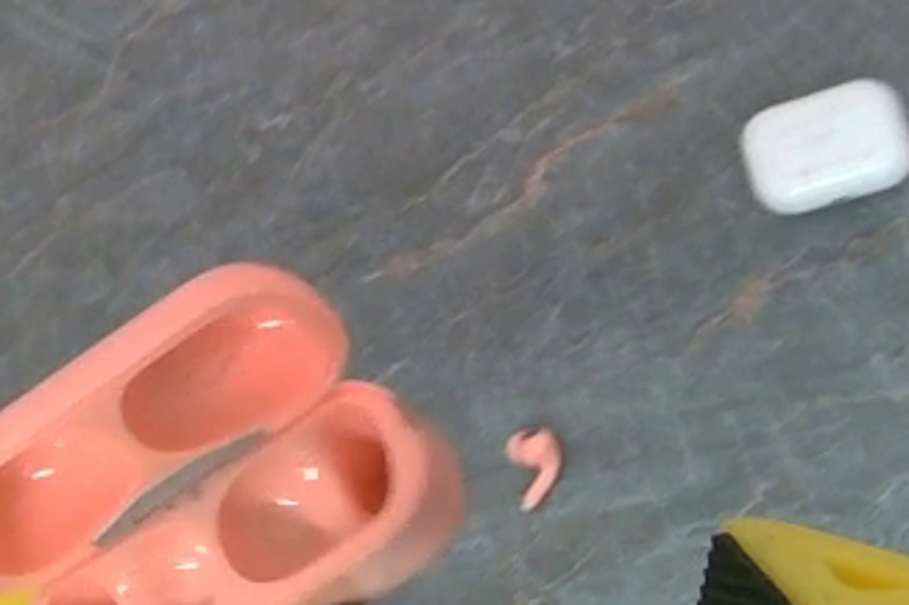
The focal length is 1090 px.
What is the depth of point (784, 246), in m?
0.43
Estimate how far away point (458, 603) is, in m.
0.45
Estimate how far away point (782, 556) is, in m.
0.08
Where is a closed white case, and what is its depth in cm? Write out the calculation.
Location: (826, 149)
Opposite edges: (811, 95), (843, 202)
Size in the image = √((843 - 811)² + (202 - 95)²) = 112 px
Real size ≈ 4.3 cm
Distance from the camera = focal length × real size / size in the image = 1090 × 4.3 / 112 = 41.8 cm
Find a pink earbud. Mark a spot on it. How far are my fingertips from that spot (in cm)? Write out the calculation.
Where the fingertips would meet: pixel (333, 568), depth ≈ 9.3 cm
Pink earbud: pixel (539, 464), depth ≈ 45.1 cm
Forward = object depth - fingertip depth = 45.1 - 9.3 = 35.8 cm
Right of the fingertips ≈ 8.7 cm
Down from the fingertips ≈ 9.2 cm
Straight-line distance = √(forward² + right² + down²) = √(35.8² + 8.7² + 9.2²) = 38.0 cm
